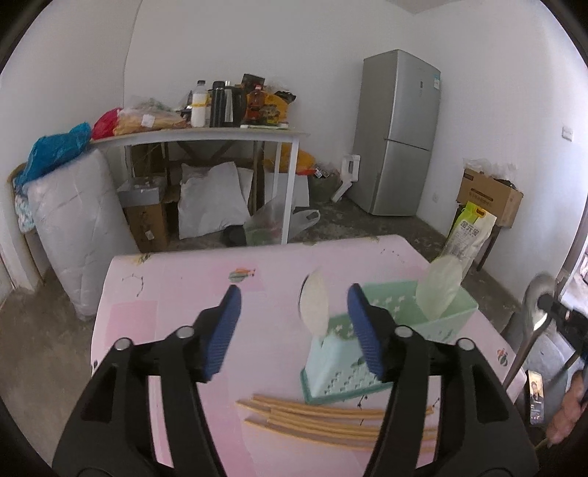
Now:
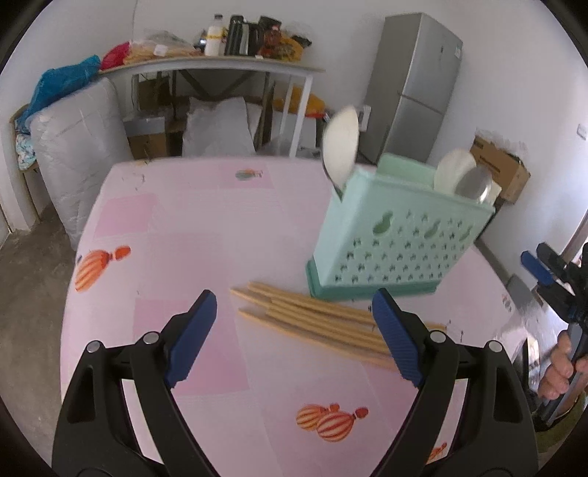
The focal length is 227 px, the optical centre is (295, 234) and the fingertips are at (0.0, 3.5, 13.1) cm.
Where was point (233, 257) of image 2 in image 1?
[235, 372]
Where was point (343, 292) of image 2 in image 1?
[333, 397]
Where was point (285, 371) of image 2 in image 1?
[286, 464]
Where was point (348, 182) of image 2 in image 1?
[325, 339]
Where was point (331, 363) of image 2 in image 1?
[326, 455]
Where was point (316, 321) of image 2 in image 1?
[311, 424]
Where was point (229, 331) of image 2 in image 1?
[237, 438]
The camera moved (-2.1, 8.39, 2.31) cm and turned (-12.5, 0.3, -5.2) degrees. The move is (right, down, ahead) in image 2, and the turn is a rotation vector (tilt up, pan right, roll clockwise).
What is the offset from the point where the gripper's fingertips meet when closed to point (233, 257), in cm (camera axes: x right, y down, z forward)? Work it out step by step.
Same point in image 1: (235, 372)
Lens distortion: too large to triangulate
Depth ≈ 24.4 cm
Right of the camera ≈ -6.9 cm
Down from the camera ≈ 2.6 cm
From the fingertips = (right, down, depth) − fingertips = (-6.9, 2.6, 24.4) − (0.0, 3.5, 13.1) = (-6.9, -0.9, 11.3) cm
Between the fingers? no
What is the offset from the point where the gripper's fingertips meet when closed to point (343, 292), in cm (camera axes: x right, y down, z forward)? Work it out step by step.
Same point in image 1: (333, 397)
Lens distortion: too large to triangulate
Depth ≈ 22.3 cm
Right of the camera ≈ 4.8 cm
Down from the camera ≈ 6.0 cm
From the fingertips = (right, down, depth) − fingertips = (4.8, 6.0, 22.3) − (0.0, 3.5, 13.1) = (4.8, 2.5, 9.2) cm
Between the fingers? no
